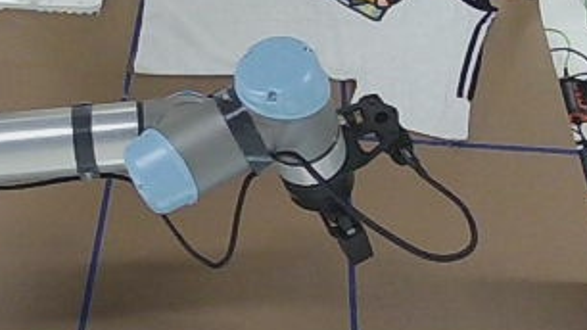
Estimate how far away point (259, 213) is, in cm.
114.9
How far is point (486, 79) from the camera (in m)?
1.316
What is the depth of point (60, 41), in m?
1.367
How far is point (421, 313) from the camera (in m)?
1.055
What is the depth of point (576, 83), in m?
1.385
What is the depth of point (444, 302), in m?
1.062
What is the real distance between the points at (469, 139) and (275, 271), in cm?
43.2
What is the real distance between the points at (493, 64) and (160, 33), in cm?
63.7
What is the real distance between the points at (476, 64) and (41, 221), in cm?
84.4
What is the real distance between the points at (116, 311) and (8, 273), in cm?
18.0
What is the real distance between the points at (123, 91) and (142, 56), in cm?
8.5
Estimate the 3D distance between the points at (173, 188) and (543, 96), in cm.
93.5
